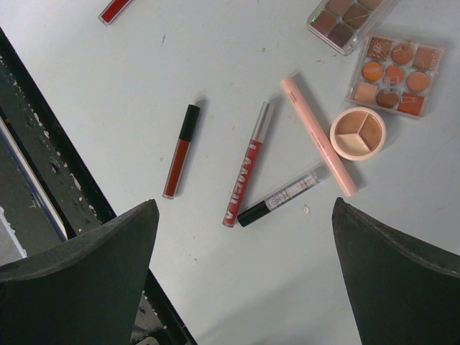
Input: Suppose the red gloss tube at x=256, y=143 slid a tiny bit left within the picture. Would its on-screen distance from the round compact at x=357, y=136 grow?
Output: yes
Input: To narrow the gap between the round compact and the red gloss tube by nudging only the red gloss tube, which side of the red gloss tube do you touch, left or right, in the camera's view?
Output: left
